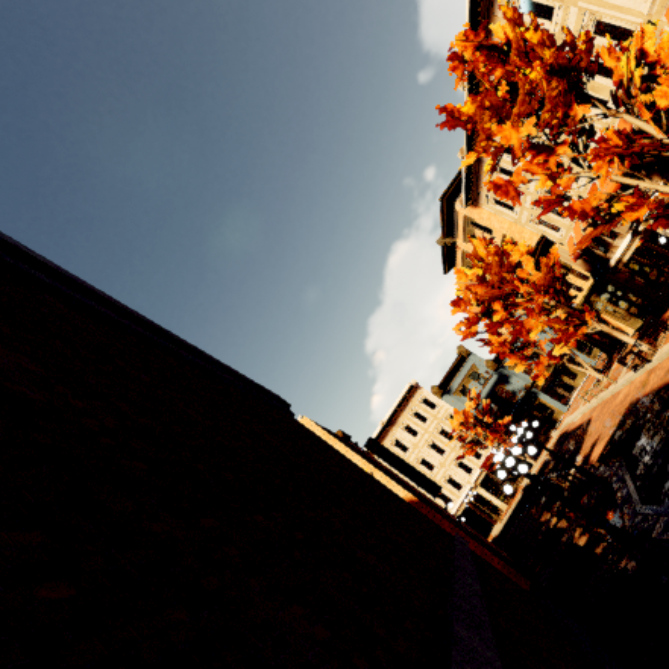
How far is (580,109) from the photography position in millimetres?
13319

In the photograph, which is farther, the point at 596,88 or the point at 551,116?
the point at 596,88

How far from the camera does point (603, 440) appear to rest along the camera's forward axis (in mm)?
22257

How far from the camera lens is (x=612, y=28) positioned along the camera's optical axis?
55.1 feet

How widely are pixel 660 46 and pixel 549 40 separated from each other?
2804 millimetres

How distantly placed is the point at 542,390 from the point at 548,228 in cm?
2162

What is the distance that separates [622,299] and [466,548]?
25357 millimetres

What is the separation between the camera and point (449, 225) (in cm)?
3564

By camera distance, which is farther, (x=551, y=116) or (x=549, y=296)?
(x=549, y=296)

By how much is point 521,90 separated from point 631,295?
67.2 ft

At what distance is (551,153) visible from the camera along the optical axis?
46.8ft

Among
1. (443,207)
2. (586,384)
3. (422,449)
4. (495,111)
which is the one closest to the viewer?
(495,111)

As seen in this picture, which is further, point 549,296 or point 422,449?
point 422,449

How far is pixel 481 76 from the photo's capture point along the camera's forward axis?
14238 millimetres

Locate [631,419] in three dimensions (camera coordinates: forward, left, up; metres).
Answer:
(19.42, -12.35, -3.49)

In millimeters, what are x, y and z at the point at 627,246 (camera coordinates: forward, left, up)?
(25510, -16015, 4766)

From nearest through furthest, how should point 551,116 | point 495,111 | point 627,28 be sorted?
point 551,116
point 495,111
point 627,28

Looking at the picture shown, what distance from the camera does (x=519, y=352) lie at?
32.1 meters

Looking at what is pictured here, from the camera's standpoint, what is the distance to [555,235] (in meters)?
29.5

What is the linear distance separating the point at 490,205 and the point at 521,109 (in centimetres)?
1769

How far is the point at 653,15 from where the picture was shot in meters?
15.5

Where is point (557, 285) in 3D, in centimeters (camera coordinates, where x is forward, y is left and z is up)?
(2400, -1142, 246)

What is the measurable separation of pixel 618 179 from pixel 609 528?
1005 cm
